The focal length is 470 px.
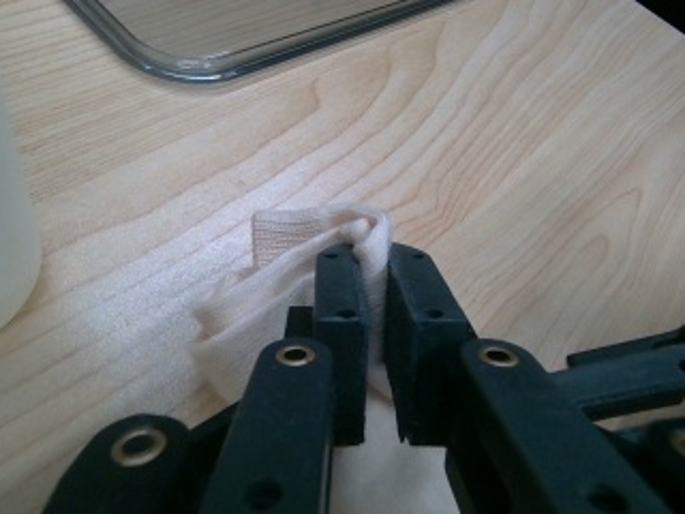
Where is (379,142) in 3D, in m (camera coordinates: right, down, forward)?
(0.015, -0.046, 0.188)

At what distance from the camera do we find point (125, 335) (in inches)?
4.62

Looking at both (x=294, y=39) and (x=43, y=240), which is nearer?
(x=43, y=240)

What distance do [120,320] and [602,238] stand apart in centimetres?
18.9

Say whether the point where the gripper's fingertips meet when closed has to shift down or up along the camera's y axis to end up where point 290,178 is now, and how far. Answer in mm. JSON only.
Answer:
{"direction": "up", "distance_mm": 35}

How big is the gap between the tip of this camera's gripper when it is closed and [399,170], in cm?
8.3

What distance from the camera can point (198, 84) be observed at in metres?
0.17

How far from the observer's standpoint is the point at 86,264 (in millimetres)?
123

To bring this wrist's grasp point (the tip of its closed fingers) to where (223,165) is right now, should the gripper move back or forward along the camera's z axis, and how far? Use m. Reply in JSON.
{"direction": "forward", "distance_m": 0.043}

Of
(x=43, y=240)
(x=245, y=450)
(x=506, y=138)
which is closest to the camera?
(x=245, y=450)

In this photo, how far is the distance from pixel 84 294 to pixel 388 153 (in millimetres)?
121

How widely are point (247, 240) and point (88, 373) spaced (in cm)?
5.7

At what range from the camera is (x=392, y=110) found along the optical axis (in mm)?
202

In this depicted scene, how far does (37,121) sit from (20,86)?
1.6cm

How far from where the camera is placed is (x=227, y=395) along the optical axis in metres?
0.10

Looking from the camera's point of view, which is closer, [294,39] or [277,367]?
[277,367]

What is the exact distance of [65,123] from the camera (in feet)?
0.48

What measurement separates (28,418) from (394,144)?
15.3 centimetres

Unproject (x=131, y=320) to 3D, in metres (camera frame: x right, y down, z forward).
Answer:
(-0.056, 0.017, 0.120)

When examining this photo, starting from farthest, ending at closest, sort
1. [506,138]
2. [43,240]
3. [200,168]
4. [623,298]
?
[506,138] > [623,298] > [200,168] > [43,240]

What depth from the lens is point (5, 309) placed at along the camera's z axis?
101 mm

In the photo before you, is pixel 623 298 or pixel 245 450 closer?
pixel 245 450

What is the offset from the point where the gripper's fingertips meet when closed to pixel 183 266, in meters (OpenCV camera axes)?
(-0.051, -0.005, 0.019)

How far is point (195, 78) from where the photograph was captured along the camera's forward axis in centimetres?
17.3

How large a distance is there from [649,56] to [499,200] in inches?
9.03

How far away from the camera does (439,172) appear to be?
191mm

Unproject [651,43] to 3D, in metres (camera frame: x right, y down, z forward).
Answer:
(0.222, -0.154, 0.342)
